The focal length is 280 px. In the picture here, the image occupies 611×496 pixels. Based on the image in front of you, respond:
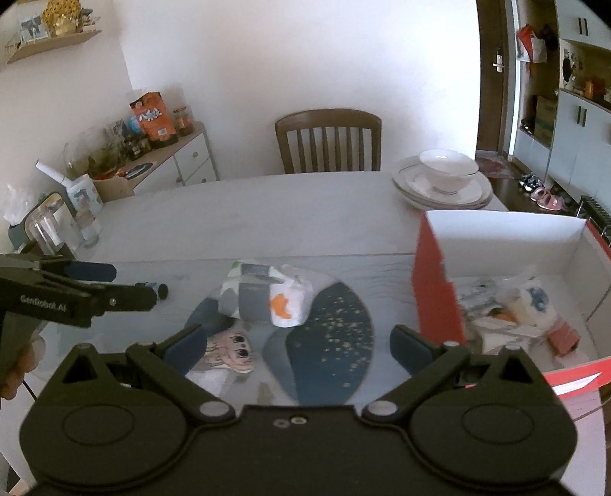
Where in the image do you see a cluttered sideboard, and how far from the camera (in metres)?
(153, 153), 1.034 metres

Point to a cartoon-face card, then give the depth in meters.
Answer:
(229, 349), 0.291 meters

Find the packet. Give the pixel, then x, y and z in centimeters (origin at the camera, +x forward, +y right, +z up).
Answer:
[267,300], at (32.9, -3.7, -4.6)

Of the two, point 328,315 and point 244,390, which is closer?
point 244,390

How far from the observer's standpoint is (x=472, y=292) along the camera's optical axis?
0.31 m

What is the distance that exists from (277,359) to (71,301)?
0.760 feet

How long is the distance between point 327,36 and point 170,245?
1013 millimetres

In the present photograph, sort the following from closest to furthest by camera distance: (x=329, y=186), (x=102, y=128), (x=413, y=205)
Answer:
1. (x=413, y=205)
2. (x=329, y=186)
3. (x=102, y=128)

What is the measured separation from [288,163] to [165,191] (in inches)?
25.53

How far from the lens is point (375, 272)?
0.39 metres

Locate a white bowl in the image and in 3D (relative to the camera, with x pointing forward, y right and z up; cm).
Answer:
(443, 183), at (44.0, 25.2, 13.5)

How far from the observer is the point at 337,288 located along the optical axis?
1.240 ft

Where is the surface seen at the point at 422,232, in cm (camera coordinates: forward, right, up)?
(30.3, 14.1, 3.2)

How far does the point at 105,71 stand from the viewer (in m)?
0.85

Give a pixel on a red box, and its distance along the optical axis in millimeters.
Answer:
[435, 290], 254 millimeters

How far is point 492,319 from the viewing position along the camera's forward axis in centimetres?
25.9

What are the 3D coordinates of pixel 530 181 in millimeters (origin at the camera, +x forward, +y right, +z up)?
(1806, 2021, 690)

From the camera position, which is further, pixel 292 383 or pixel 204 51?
pixel 204 51

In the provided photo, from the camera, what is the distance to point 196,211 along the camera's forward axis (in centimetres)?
60.2

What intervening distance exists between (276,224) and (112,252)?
381 mm

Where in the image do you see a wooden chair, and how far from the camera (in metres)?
(328, 141), 1.172 metres

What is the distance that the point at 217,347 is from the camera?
295mm

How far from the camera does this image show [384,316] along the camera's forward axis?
1.089 feet
